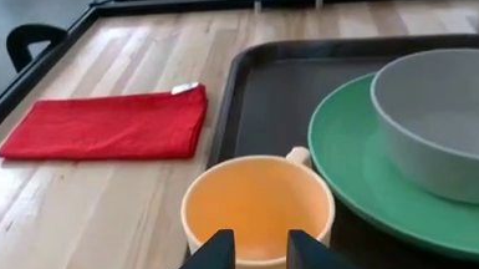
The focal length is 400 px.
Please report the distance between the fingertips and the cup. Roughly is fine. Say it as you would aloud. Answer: Sixteen centimetres
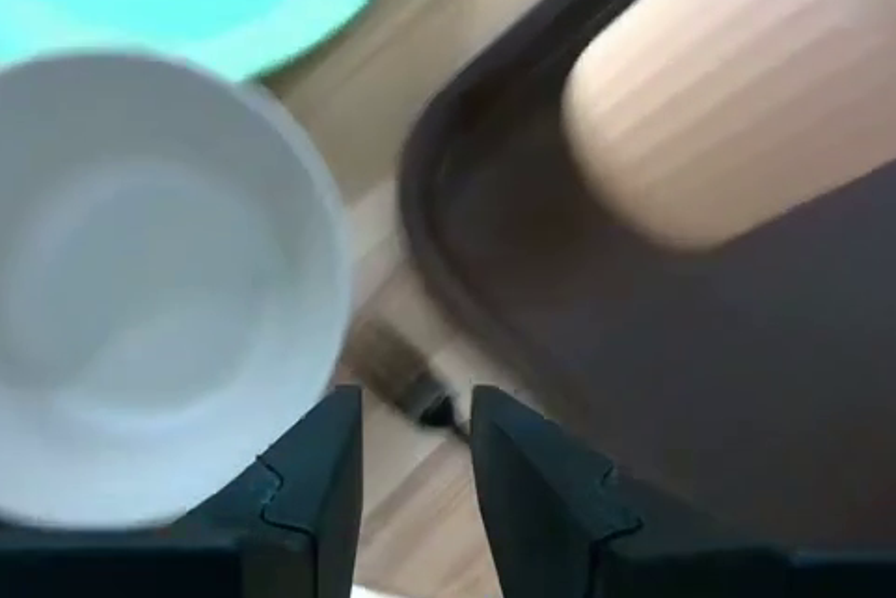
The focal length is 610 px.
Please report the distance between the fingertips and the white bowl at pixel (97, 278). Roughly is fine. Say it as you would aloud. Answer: Twenty-one centimetres
